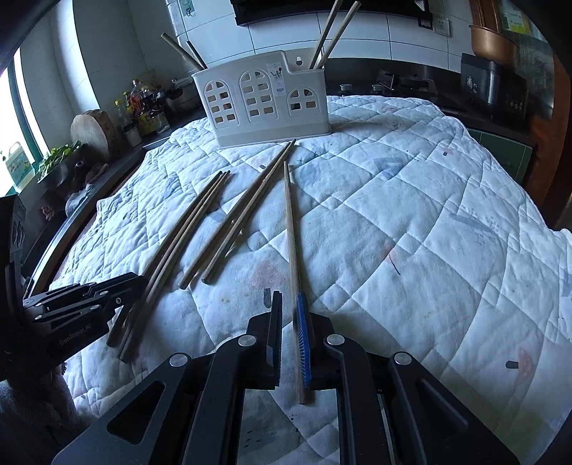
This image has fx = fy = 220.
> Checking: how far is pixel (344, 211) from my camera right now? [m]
In this image, the depth of pixel (344, 211) is roughly 0.187 meters.
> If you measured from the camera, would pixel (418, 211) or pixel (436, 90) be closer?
Between pixel (418, 211) and pixel (436, 90), the one more in the foreground is pixel (418, 211).
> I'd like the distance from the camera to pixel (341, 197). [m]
Seen from the camera, pixel (341, 197) lies at a depth of 0.200 meters.
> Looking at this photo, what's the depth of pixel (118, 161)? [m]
Relative to the camera, pixel (118, 161) sits at a depth of 0.648 meters.
